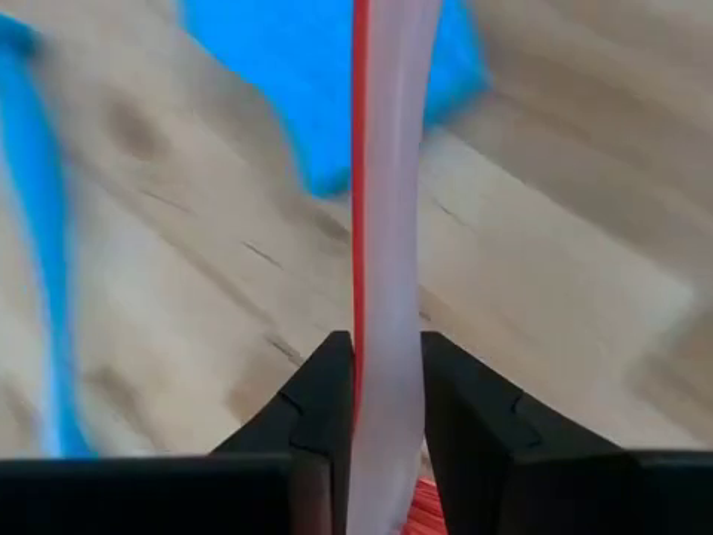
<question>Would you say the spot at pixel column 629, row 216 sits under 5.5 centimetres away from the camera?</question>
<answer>no</answer>
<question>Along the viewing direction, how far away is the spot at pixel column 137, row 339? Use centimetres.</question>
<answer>21.9 centimetres</answer>
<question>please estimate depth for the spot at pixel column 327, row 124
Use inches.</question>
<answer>5.8 inches</answer>
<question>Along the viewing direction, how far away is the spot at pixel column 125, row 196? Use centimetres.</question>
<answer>21.8 centimetres</answer>
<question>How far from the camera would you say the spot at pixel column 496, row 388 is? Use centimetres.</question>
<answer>7.7 centimetres</answer>
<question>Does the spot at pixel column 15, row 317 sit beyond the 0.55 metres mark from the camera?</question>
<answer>no</answer>
